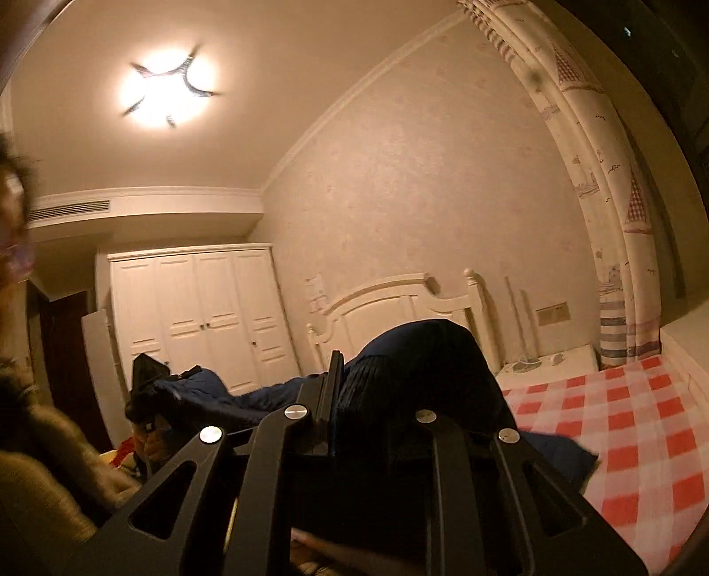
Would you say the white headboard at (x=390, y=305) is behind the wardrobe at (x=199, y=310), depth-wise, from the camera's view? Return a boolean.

False

